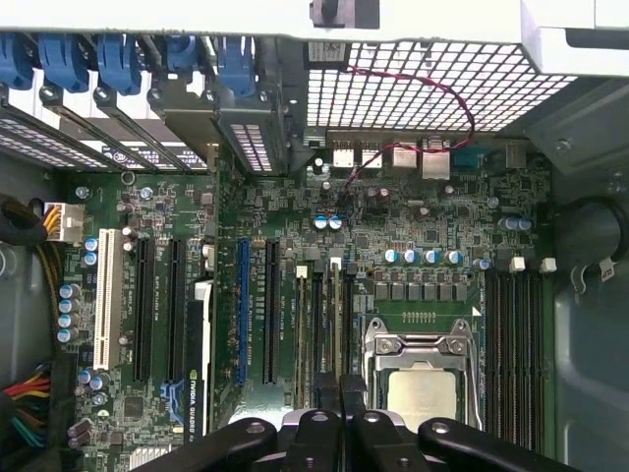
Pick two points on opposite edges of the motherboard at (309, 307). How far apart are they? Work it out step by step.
Actual size: about 31.1 cm
Endpoints: (71, 317), (549, 298)
Size in pixels = sqrt((549 - 71)^2 + (317 - 298)^2) = 478 px
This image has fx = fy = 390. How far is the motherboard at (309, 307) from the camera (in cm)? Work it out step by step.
Depth = focal length * actual size / size in pixels = 390 * 31.1 / 478 = 25.4 cm
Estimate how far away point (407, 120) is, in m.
0.210
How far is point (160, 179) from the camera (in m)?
0.255
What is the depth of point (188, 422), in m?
0.180
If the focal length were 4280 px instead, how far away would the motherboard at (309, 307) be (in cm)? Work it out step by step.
Depth = focal length * actual size / size in pixels = 4280 * 31.1 / 478 = 278.5 cm
